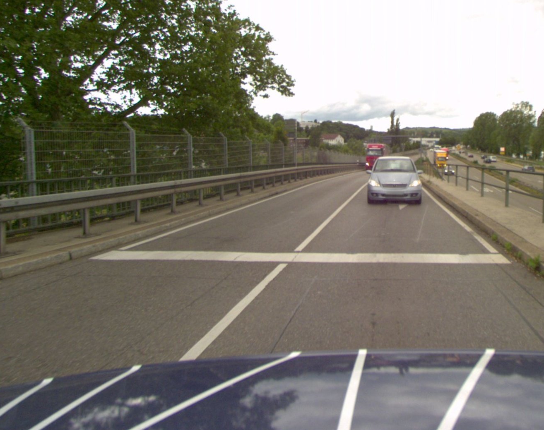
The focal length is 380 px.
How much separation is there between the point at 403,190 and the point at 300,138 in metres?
12.2

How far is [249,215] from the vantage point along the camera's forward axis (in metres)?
11.3

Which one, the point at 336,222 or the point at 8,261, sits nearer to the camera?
the point at 8,261

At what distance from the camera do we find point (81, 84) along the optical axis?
1345 cm

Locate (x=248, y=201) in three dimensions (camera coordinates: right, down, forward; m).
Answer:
(-0.67, -0.47, 13.22)

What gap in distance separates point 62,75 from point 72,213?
6.15 m

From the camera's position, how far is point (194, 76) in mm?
13787

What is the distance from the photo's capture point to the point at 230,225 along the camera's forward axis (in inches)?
387

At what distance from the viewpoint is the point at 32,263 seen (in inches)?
266

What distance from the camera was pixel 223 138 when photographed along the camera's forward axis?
58.6 ft

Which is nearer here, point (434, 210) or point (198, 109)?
point (434, 210)

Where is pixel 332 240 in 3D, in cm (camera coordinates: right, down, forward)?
(125, 51, 760)

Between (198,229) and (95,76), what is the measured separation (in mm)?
6903

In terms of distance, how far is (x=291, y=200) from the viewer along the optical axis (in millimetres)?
14620

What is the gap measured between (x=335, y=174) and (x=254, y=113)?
1131cm

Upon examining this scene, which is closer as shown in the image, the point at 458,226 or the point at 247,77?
the point at 458,226

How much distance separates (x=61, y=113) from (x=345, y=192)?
10.7 metres

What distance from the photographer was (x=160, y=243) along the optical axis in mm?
8306

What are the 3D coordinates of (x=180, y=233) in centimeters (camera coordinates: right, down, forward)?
(-187, 35, 913)

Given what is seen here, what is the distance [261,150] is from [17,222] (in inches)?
498

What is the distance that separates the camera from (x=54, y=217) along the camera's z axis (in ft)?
23.3

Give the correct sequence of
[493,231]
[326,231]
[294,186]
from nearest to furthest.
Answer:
[493,231] → [326,231] → [294,186]

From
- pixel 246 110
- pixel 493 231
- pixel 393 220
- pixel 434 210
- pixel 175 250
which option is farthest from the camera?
pixel 246 110
